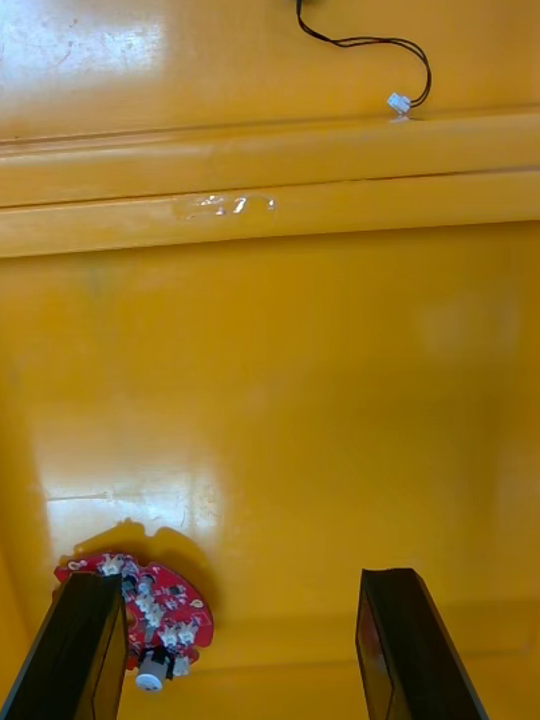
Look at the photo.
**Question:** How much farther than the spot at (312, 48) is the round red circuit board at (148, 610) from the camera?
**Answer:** About 3.4 inches further away.

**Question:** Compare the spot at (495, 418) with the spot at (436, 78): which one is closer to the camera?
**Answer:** The spot at (436, 78) is closer.

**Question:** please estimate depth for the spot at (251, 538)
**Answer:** About 11.3 inches from the camera.

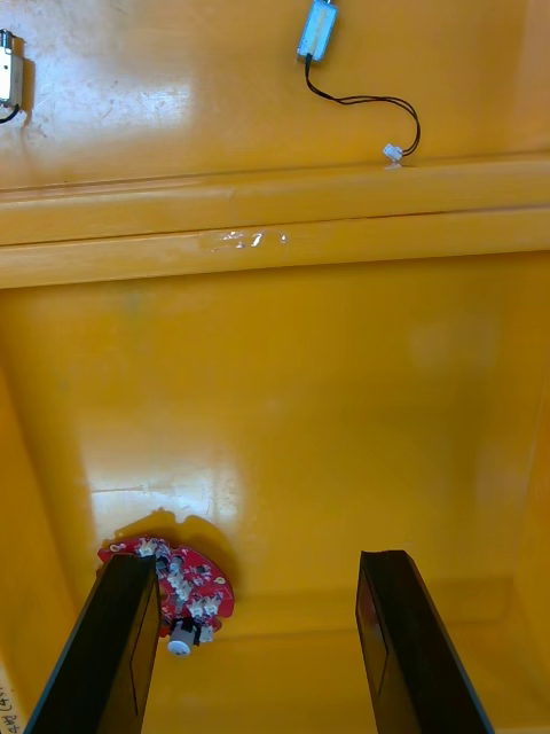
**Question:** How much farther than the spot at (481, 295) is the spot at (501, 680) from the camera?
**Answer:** About 1.9 inches further away.

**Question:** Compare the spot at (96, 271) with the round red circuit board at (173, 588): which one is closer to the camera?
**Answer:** The spot at (96, 271) is closer.

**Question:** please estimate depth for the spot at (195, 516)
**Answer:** About 11.1 inches from the camera.

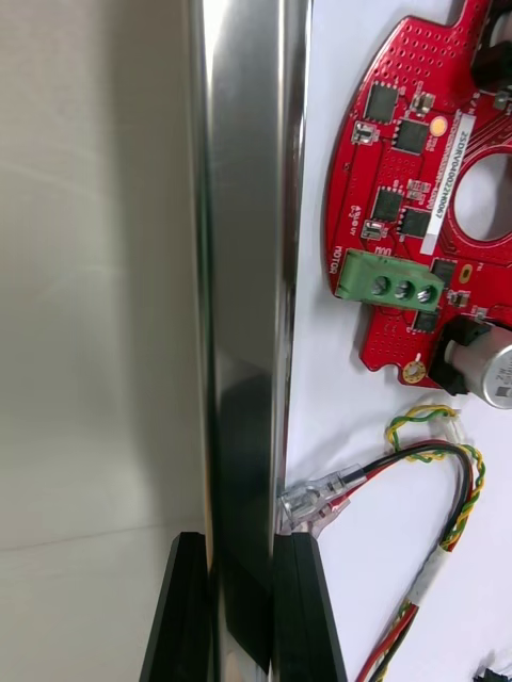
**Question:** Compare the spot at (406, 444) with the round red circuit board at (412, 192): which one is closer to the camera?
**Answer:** The round red circuit board at (412, 192) is closer.

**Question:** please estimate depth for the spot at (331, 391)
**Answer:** About 4.9 inches from the camera.

